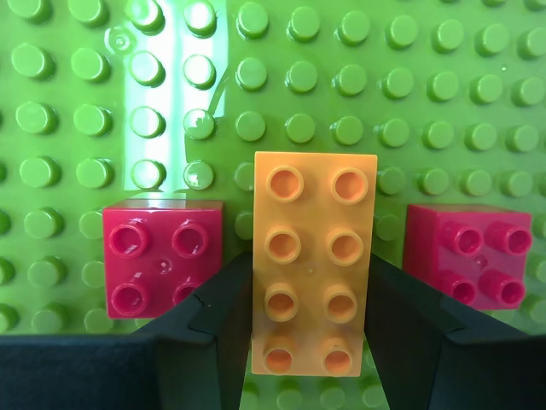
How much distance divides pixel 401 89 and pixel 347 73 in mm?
18

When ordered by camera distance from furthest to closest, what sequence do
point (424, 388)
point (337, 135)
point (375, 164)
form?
point (337, 135) > point (375, 164) > point (424, 388)

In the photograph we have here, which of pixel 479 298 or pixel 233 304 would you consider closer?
pixel 233 304

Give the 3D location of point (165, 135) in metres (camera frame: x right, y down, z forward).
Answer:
(-0.035, -0.022, 0.105)

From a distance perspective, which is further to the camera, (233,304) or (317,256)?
(317,256)

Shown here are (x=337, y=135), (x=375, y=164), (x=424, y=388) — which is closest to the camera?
(x=424, y=388)

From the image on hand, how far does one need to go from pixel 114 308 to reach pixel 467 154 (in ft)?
0.401

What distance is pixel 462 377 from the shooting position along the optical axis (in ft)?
0.179

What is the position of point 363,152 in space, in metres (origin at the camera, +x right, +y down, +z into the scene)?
(0.028, -0.018, 0.112)

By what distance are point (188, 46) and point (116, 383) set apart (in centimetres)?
9.4

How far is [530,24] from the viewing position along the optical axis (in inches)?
4.33

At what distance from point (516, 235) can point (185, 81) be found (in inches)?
4.38

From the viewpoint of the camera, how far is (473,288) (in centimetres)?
10.0

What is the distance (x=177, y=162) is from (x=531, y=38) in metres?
0.123

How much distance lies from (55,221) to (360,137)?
10.0 cm

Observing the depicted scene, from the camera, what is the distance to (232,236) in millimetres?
112

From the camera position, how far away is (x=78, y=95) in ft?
0.329

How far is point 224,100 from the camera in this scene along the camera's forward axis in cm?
10.5

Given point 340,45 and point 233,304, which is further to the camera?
point 340,45

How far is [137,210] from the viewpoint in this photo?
90 mm

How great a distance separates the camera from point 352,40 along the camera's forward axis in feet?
0.341

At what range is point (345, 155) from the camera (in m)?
0.085

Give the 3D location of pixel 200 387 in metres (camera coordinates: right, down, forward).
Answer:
(-0.012, 0.027, 0.050)
